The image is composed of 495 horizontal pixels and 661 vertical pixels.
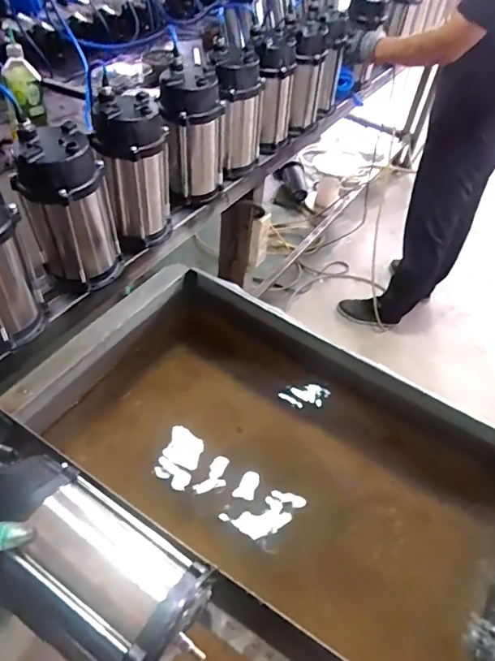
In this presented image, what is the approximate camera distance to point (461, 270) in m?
2.13

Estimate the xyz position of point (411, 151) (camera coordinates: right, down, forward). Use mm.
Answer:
(861, -937, 2538)

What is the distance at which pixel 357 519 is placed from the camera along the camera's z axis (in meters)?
0.83

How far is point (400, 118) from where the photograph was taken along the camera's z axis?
243.0 cm

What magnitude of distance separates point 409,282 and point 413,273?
3.8 cm

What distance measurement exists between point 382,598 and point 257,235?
0.90m

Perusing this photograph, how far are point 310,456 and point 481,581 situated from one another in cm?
32.3

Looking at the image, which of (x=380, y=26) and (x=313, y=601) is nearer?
(x=313, y=601)

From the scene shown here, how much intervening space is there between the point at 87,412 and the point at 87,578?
1.509ft

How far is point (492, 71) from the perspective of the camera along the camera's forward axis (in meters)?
1.28

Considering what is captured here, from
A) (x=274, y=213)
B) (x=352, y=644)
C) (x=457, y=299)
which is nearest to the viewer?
(x=352, y=644)

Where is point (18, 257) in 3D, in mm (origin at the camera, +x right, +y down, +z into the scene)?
(-409, -129, 863)

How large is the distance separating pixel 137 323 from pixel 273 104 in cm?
63.6

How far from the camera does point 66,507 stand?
513 mm

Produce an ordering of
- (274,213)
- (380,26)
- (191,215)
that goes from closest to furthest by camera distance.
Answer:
(191,215) < (380,26) < (274,213)

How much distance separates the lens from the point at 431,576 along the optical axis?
0.76 m

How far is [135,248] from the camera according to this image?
925 mm

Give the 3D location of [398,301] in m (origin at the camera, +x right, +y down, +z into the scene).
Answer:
(0.568, -0.109, 1.826)

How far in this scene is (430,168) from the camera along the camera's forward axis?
1492 mm

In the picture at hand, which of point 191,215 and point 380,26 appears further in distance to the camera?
point 380,26

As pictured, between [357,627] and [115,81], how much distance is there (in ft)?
4.71

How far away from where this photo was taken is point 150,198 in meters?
0.89

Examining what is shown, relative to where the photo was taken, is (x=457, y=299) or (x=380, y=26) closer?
(x=380, y=26)
